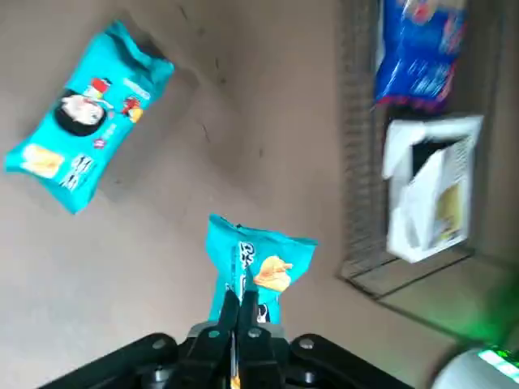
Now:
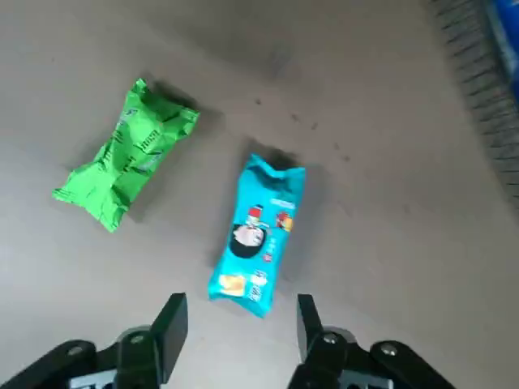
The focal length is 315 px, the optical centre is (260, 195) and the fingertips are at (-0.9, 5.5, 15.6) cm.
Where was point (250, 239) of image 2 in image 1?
[83, 115]
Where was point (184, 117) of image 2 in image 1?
out of view
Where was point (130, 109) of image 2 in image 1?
out of view
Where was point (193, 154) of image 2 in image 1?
out of view
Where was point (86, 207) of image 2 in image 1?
out of view
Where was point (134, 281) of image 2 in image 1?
out of view
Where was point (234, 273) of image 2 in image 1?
[50, 148]
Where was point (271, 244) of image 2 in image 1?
[108, 129]
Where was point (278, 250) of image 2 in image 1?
[116, 138]
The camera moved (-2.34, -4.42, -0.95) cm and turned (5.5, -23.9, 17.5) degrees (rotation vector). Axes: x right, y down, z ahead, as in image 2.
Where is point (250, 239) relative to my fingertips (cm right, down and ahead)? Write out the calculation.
Match in image 1: (83, 115)
Lens distortion: small
Without the rotation = (83, 115) rotated by (-5.5, 23.9, -17.5) degrees = (221, 185)
Shift in y = 185 - 239 = -54 px
Pixels from centre = 185 - 195 = -10 px
Depth = (focal length × move down - pixels from centre × move ahead) / shift = (315 × (-4.42) - (-10) × (-0.95)) / (-54) = (-1392.3 - 9.5) / (-54) = -1401.8 / (-54) = 26.0 cm
Right of the camera = (x - centre x) × depth / focal length = (250 - 260) × 26.0 / 315 = -0.8 cm
Down from the camera = (y - centre y) × depth / focal length = (239 - 195) × 26.0 / 315 = 3.6 cm
Offset = (right, down, depth) - fingertips = (-0.8, 3.6, 26.0) - (-0.9, 5.5, 15.6) = (0.1, -1.9, 10.4) cm
Between the fingers? no
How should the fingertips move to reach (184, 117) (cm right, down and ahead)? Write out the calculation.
Match in image 1: out of view, so can't triangulate
Depth ≈ 26.0 cm
Right of the camera = (x - centre x) × depth / focal length = (184 - 260) × 26.0 / 315 = -6.3 cm
Down from the camera = (y - centre y) × depth / focal length = (117 - 195) × 26.0 / 315 = -6.4 cm
Offset = (right, down, depth) - fingertips = (-6.3, -6.4, 26.0) - (-0.9, 5.5, 15.6) = (-5.4, -11.9, 10.4) cm
Between the fingers? no
